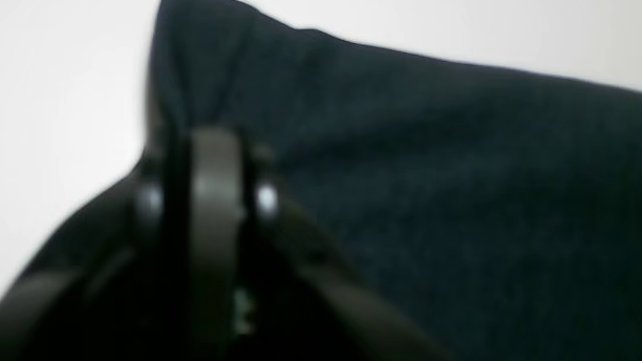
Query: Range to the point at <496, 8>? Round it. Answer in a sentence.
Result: The camera is separated from the point at <496, 8> by 18cm.
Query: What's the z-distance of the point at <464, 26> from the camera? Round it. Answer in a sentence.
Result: Relative to the camera, the point at <464, 26> sits at a depth of 17cm.
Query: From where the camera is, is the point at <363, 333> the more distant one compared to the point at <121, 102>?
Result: no
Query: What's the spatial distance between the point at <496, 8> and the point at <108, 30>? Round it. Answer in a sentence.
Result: In the real scene, the point at <496, 8> and the point at <108, 30> are separated by 11cm, point to point.
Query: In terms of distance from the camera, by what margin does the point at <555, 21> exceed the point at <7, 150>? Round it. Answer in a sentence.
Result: From the camera, the point at <555, 21> is more distant than the point at <7, 150> by 6cm.
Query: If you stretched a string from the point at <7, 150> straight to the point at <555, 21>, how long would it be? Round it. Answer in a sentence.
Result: Taking depth into account, the point at <7, 150> and the point at <555, 21> are 15cm apart.
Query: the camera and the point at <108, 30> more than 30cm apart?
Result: no
